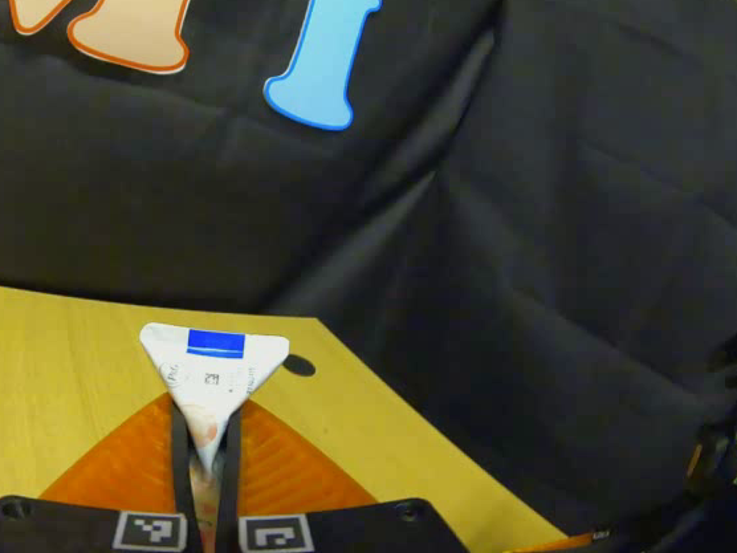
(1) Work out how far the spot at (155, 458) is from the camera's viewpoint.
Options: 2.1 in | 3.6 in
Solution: 3.6 in
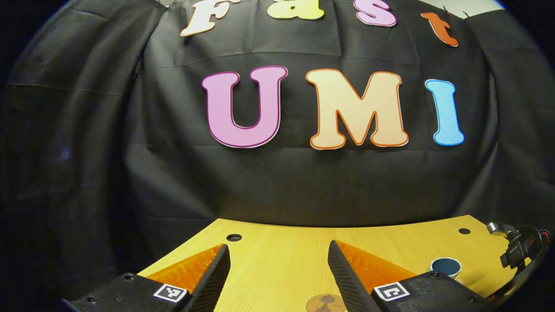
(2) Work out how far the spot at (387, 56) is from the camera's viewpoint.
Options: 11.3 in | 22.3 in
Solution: 22.3 in
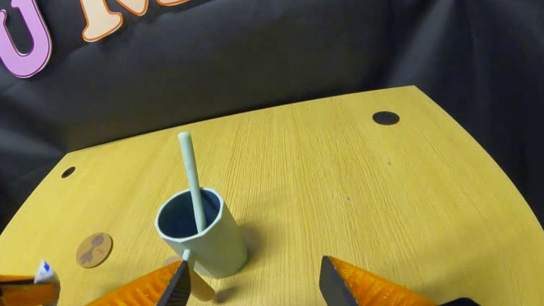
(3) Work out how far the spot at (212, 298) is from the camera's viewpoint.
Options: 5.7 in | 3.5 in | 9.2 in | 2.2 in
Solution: 9.2 in
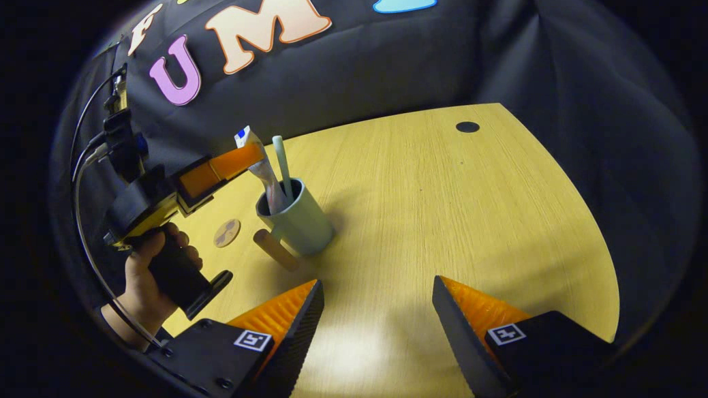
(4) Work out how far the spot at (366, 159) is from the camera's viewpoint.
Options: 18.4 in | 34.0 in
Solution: 18.4 in
